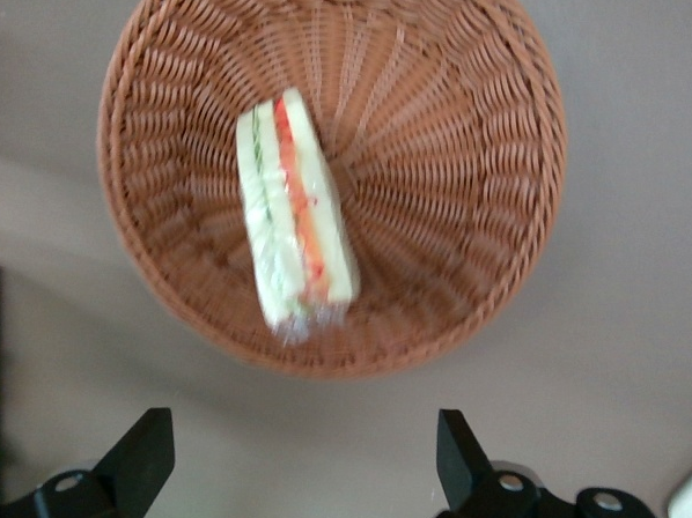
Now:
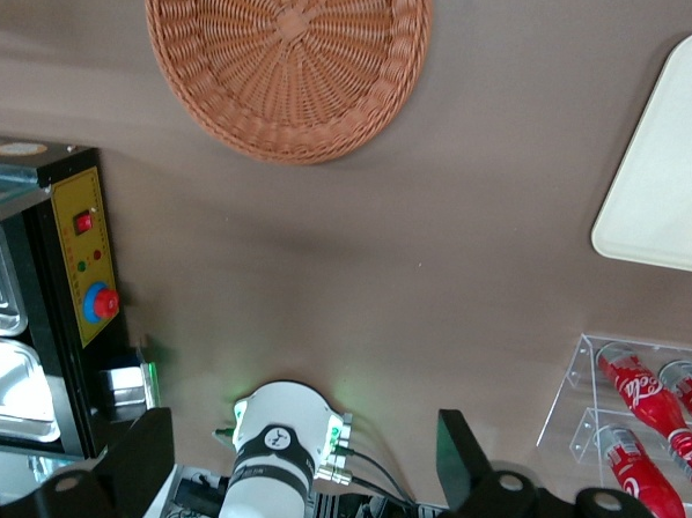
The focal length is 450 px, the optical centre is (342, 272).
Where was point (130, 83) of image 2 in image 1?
[64, 195]
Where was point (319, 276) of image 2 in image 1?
[294, 484]
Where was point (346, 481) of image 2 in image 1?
out of view
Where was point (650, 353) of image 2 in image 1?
out of view
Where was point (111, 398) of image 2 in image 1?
out of view
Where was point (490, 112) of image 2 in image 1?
[582, 343]
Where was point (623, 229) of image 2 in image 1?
out of view
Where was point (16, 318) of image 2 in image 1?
out of view
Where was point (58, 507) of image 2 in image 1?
on the gripper
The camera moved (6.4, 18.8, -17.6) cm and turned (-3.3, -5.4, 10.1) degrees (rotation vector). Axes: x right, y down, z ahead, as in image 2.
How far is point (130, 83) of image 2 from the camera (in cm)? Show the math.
Match in image 1: (64, 195)
Lens distortion: small
With the camera's turn undone = (64, 195) rotated by (3.3, 5.4, -10.1) degrees = (107, 217)
Disparity in y = 217 - 83 = 134 px
Pixels from centre = 217 - 272 = -55 px
Depth = (focal length · move down - pixels from centre · move ahead) / disparity = (450 · 18.8 - (-55) · (-17.6)) / 134 = (8460 - 968) / 134 = 7492 / 134 = 55.9 cm
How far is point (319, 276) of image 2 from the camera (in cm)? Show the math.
Match in image 1: (294, 484)
Lens distortion: small
With the camera's turn undone = (294, 484) rotated by (3.3, 5.4, -10.1) degrees = (372, 454)
Disparity in y = 454 - 276 = 178 px
Pixels from centre = 454 - 272 = 182 px
Depth = (focal length · move down - pixels from centre · move ahead) / disparity = (450 · 18.8 - 182 · (-17.6)) / 178 = (8460 - (-3203.2)) / 178 = 11663.2 / 178 = 65.5 cm
